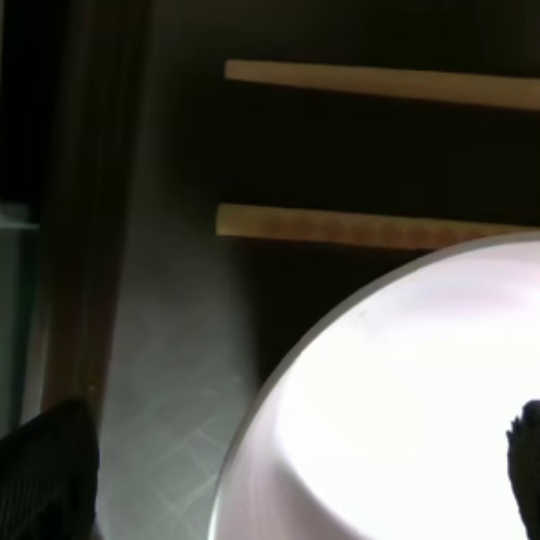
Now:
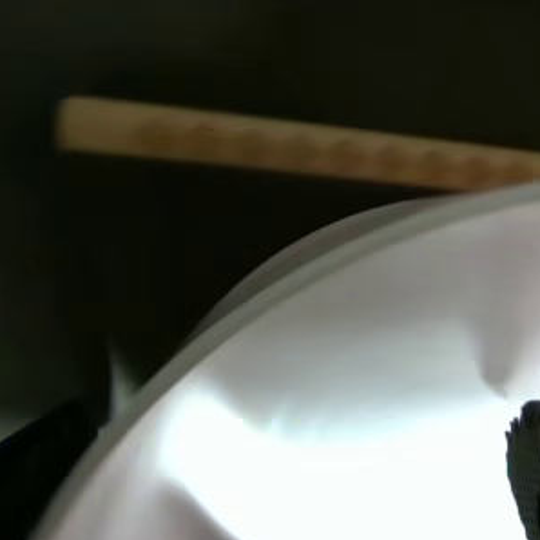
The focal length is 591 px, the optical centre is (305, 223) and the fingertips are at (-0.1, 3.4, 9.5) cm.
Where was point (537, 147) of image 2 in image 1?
[514, 222]
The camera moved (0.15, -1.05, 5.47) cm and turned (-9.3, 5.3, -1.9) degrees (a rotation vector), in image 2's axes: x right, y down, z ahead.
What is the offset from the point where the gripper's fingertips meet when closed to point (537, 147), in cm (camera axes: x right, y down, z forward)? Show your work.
Same point in image 1: (514, 222)
Lens distortion: small
Without the rotation = (514, 222) rotated by (9.3, -5.3, 1.9) degrees = (458, 133)
Disparity in x = 458 - 537 = -79 px
Pixels from centre = 458 - 305 = 153 px
Depth = (focal length × move right - pixels from centre × move ahead) / disparity = (591 × 0.15 - 153 × 5.47) / (-79) = (88.65 - 836.91) / (-79) = -748.26 / (-79) = 9.5 cm
Right of the camera = (x - centre x) × depth / focal length = (537 - 305) × 9.5 / 591 = 3.7 cm
Down from the camera = (y - centre y) × depth / focal length = (147 - 223) × 9.5 / 591 = -1.2 cm
Offset = (right, down, depth) - fingertips = (3.7, -1.2, 9.5) - (-0.1, 3.4, 9.5) = (3.8, -4.6, 0.0) cm
Is that point where the fingertips would close? no
